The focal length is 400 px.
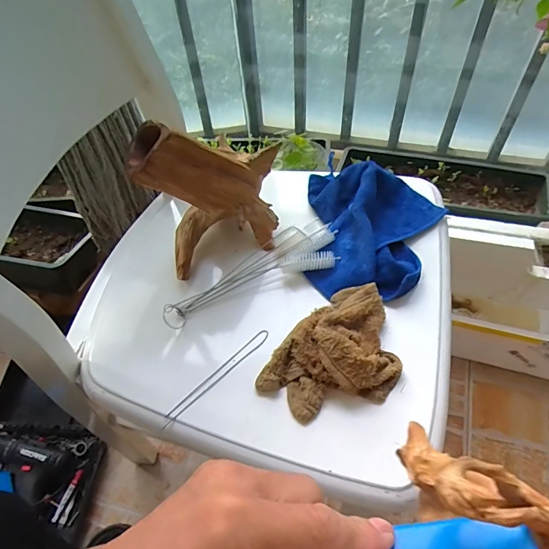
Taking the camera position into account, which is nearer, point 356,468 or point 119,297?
point 356,468

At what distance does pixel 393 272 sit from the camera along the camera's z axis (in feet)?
1.473

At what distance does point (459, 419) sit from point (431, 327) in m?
0.443

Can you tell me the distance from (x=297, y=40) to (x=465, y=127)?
0.430m

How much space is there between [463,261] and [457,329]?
0.186 m

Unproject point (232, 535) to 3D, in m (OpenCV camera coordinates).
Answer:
(-0.017, 0.104, 0.162)

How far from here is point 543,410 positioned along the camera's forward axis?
29.79 inches

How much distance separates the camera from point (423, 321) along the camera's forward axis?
43.2 centimetres

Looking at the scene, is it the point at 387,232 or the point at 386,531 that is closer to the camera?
the point at 386,531

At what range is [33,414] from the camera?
81.2 centimetres

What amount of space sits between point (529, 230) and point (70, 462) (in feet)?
3.049

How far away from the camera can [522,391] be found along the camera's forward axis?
2.580 feet

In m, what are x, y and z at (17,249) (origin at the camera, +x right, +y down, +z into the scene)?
(-0.503, -0.050, 0.789)

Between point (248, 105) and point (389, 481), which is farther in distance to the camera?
point (248, 105)

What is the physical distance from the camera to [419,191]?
55.4cm

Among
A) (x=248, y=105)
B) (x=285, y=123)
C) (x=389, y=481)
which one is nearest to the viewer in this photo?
(x=389, y=481)

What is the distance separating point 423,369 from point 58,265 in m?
0.652

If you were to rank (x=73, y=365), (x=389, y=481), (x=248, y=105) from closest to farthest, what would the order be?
(x=389, y=481)
(x=73, y=365)
(x=248, y=105)

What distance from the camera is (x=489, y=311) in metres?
0.887

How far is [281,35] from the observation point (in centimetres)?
97.6

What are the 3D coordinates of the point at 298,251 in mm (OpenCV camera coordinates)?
(29, -28, 482)

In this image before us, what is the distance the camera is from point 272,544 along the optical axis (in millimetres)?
167

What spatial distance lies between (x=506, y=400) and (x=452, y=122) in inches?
24.32
